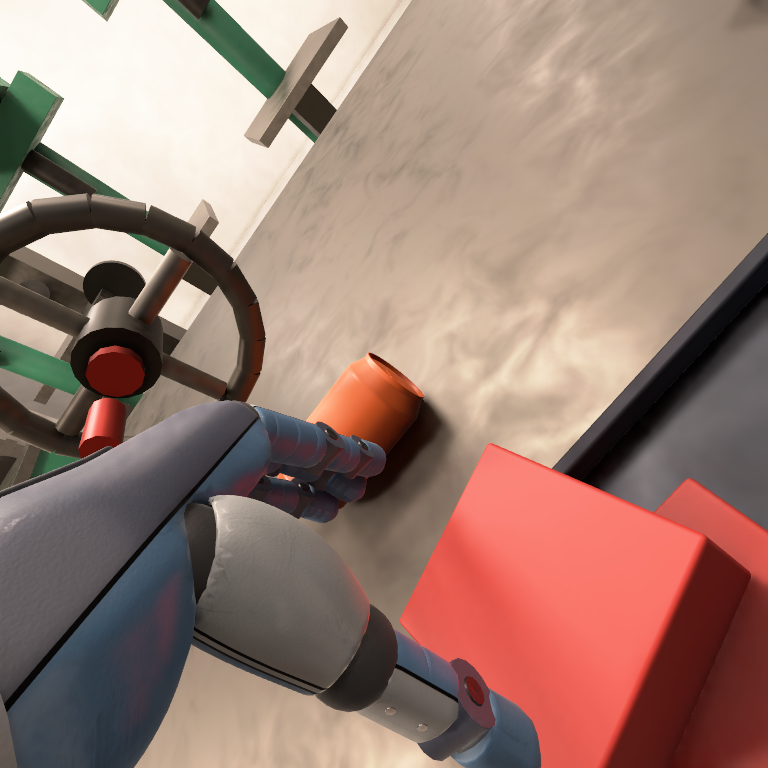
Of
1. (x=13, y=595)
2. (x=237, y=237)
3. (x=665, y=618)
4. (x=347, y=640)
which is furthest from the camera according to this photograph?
(x=237, y=237)

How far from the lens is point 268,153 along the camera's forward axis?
4.500m

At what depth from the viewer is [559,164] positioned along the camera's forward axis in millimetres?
363

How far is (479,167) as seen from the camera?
445mm

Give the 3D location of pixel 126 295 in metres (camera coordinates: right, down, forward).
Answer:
(-1.688, -0.580, 2.940)

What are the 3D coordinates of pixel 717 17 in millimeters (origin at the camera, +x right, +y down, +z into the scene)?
(232, -255, 312)

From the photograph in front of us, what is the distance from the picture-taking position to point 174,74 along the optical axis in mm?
3933

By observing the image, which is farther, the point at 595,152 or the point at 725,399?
the point at 595,152

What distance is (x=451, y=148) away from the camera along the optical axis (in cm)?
50.3

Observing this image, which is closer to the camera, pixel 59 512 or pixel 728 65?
pixel 59 512

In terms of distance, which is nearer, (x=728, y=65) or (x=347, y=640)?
(x=347, y=640)

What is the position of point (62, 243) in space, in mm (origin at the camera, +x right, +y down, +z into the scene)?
(-3017, -1318, 4208)

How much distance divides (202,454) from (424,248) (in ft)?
1.319

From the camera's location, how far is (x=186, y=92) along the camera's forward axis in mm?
4023

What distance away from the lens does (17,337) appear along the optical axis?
4.435 meters

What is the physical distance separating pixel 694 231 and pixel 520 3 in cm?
46.3

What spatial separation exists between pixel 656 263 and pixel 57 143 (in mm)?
5070

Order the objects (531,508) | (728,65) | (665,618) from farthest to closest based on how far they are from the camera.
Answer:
1. (728,65)
2. (531,508)
3. (665,618)

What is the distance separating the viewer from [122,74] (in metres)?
3.803

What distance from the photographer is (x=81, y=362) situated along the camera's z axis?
284 mm

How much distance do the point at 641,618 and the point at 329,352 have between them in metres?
0.412

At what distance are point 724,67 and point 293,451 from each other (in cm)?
36.8

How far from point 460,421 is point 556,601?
7.30 inches
